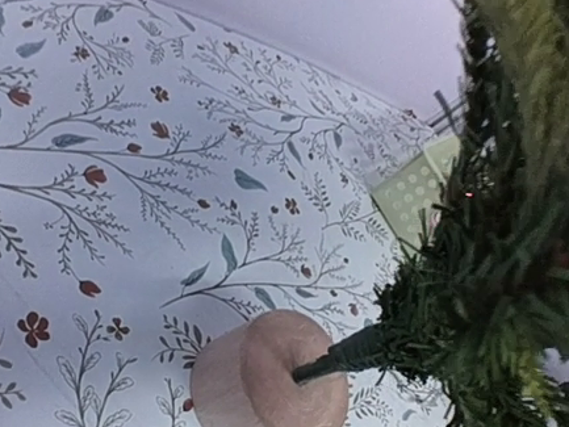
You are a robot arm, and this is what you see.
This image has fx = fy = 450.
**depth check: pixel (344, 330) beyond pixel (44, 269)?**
Yes.

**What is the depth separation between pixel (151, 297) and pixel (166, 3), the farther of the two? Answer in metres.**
0.202 meters.

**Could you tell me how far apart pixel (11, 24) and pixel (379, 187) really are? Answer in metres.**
0.382 meters.

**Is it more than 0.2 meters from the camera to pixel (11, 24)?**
Yes.

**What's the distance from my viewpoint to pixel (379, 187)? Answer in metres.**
0.476 meters.

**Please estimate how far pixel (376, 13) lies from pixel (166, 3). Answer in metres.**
0.281 meters.

